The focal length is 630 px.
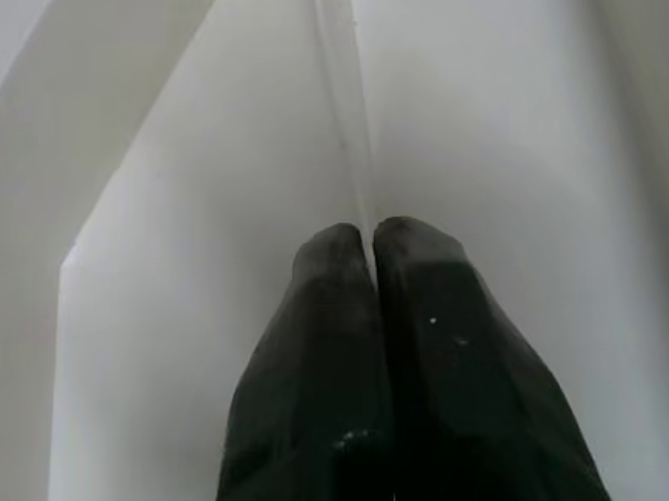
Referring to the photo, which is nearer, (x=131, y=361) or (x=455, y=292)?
(x=455, y=292)

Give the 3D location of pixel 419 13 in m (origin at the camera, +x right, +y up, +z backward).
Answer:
(0.020, 0.057, -0.148)

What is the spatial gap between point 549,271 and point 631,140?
1.16 inches

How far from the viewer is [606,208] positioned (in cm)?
11.9

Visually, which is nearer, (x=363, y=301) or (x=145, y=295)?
(x=363, y=301)

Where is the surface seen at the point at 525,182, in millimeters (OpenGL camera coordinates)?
(38, 14, -125)

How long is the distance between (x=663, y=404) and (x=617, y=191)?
1.56 inches

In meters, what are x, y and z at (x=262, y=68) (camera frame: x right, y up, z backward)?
(-0.018, 0.045, -0.150)

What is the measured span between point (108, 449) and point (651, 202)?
11.7 centimetres

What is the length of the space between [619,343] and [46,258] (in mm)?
121

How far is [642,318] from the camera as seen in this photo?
110mm

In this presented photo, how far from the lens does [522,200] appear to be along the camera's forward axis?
0.407 ft

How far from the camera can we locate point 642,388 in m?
0.106

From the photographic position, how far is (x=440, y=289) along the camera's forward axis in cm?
6.9

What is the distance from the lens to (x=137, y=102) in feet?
0.505

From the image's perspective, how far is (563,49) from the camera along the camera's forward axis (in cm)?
12.7

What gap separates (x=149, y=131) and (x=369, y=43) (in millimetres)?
58

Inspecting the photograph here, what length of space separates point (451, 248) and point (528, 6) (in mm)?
83

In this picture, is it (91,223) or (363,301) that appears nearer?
(363,301)

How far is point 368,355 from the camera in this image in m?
0.062

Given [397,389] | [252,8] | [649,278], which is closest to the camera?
[397,389]

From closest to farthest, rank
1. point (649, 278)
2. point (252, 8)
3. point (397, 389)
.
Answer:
point (397, 389) → point (649, 278) → point (252, 8)

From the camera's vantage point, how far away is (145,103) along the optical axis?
155 millimetres
